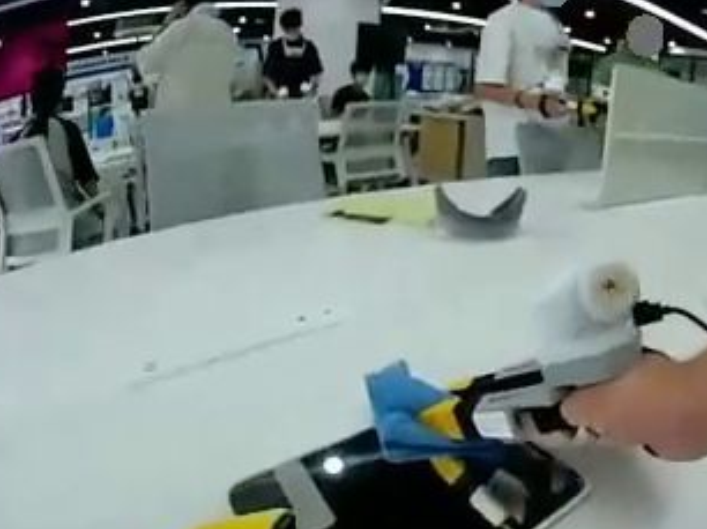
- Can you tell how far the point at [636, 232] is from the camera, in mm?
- Close to 922 mm.
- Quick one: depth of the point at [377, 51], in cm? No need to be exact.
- I'd say 386 cm.
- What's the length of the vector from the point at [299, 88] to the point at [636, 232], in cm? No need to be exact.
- About 360 cm.
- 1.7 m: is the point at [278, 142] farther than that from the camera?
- Nope
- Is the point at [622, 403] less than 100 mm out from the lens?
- Nope
